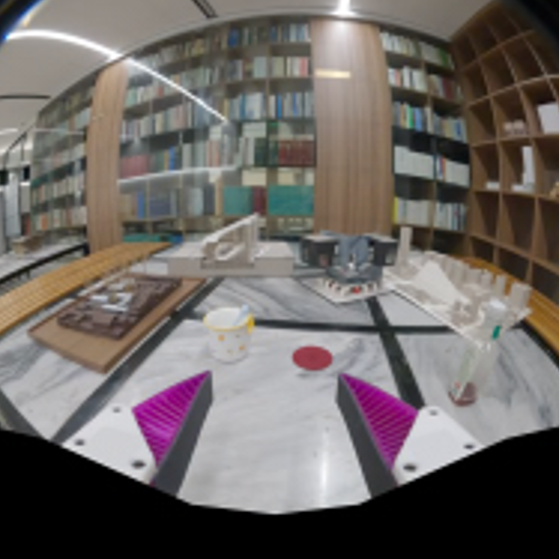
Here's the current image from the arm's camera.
### How far away does the point at (276, 452) sit from the point where this was shot?
The range from the camera to the point at (276, 452) is 333 millimeters.

### Can you tell how far the small red dish at (315, 360) is from the camera?
Measured from the camera, the small red dish at (315, 360) is 562 millimeters away.

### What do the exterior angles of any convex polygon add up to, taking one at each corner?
They always add up to 360 degrees.

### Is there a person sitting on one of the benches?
No, nobody is there.

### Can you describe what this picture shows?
A gripper with two magenta-lined jaws reaches over a marble-look surface holding a cup, a flat red disc, a clear bottle and several architectural-looking models, with tall bookshelves behind.

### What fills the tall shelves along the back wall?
Rows of books

